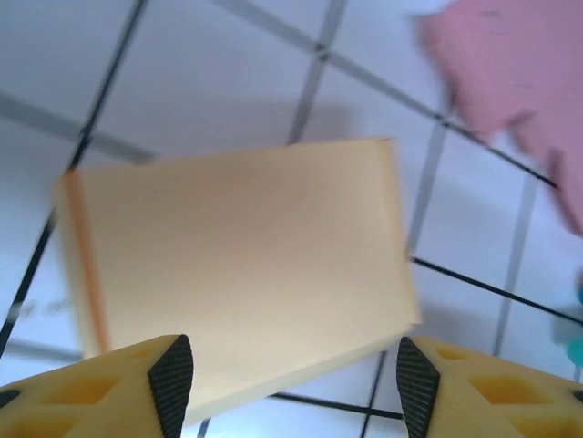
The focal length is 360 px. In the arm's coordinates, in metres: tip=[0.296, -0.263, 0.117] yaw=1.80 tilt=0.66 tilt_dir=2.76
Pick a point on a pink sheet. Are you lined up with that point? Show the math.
Pink sheet: pixel (508, 55)
Spot straight below the gripper: (229, 309)
Gap right in the picture ≈ 0.225 m
Gap up in the picture ≈ 0.176 m
Picture right, in the arm's axes = (cos(yaw), sin(yaw)) = (cos(1.80), sin(1.80)) = (-0.227, 0.974)
Picture up, in the arm's axes = (-sin(yaw), cos(yaw)) = (-0.974, -0.227)
Move = gap right × picture right + gap up × picture up = 0.225 × (-0.227, 0.974) + 0.176 × (-0.974, -0.227) = (-0.222, 0.179) m
Goal = tip + move = (0.296, -0.263) + (-0.222, 0.179) = (0.074, -0.084) m
Length of the move = √((-0.222)² + 0.179²) = 0.285 m
Lined up (within 0.02 m)? 0.285 ≥ 0.02, so no
